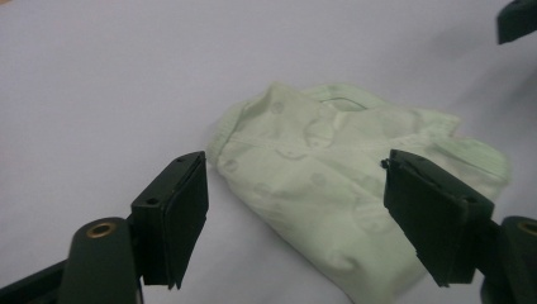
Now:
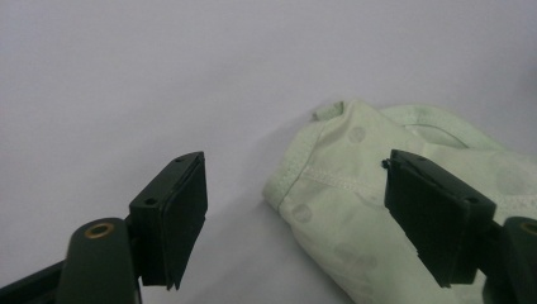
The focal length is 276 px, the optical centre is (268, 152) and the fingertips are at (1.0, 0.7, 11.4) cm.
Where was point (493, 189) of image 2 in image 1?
[381, 136]
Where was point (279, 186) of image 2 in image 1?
[214, 149]
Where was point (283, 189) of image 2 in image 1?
[216, 150]
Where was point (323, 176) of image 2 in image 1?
[248, 139]
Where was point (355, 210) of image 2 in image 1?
[274, 162]
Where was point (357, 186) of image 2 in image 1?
[277, 145]
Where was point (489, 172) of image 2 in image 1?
[377, 123]
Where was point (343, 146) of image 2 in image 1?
[266, 117]
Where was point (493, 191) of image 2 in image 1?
[381, 137]
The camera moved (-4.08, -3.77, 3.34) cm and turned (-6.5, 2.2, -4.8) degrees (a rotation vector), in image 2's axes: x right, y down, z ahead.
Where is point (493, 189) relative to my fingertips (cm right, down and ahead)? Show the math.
Match in image 1: (381, 136)
Lens distortion: small
Corrected for the turn = (381, 136) rotated by (6.5, -2.2, 4.8) degrees = (372, 114)
Parallax in x = 372 - 493 = -121 px
Pixels from centre = 372 - 268 = 104 px
Depth = (focal length × move right - pixels from centre × move ahead) / parallax = (276 × (-4.08) - 104 × 3.34) / (-121) = (-1126.08 - 347.36) / (-121) = -1473.44 / (-121) = 12.2 cm
Right of the camera = (x - centre x) × depth / focal length = (493 - 268) × 12.2 / 276 = 9.9 cm
Down from the camera = (y - centre y) × depth / focal length = (189 - 152) × 12.2 / 276 = 1.6 cm
Offset = (right, down, depth) - fingertips = (9.9, 1.6, 12.2) - (1.0, 0.7, 11.4) = (8.9, 0.9, 0.8) cm
Is that point where the fingertips would close? no
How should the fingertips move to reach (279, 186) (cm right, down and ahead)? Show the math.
Match in image 1: (214, 149)
Lens distortion: small
Corrected for the turn = (214, 149) rotated by (6.5, -2.2, 4.8) degrees = (204, 112)
Parallax in x = 204 - 279 = -75 px
Pixels from centre = 204 - 268 = -64 px
Depth = (focal length × move right - pixels from centre × move ahead) / parallax = (276 × (-4.08) - (-64) × 3.34) / (-75) = (-1126.08 - (-213.76)) / (-75) = -912.32 / (-75) = 12.2 cm
Right of the camera = (x - centre x) × depth / focal length = (279 - 268) × 12.2 / 276 = 0.5 cm
Down from the camera = (y - centre y) × depth / focal length = (186 - 152) × 12.2 / 276 = 1.5 cm
Offset = (right, down, depth) - fingertips = (0.5, 1.5, 12.2) - (1.0, 0.7, 11.4) = (-0.5, 0.8, 0.8) cm
Is that point where the fingertips would close? maybe
